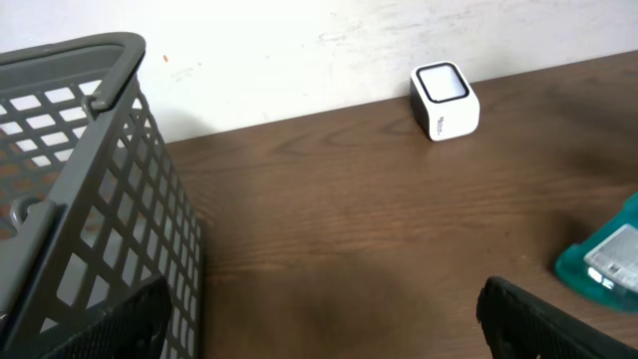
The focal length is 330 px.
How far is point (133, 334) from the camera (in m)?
0.08
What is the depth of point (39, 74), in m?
0.32
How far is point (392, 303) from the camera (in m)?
0.37
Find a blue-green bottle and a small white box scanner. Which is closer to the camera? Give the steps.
Blue-green bottle: pixel (596, 265), depth ≈ 30.6 cm
Small white box scanner: pixel (444, 100), depth ≈ 53.4 cm
Comparison: 30.6 < 53.4
Answer: blue-green bottle
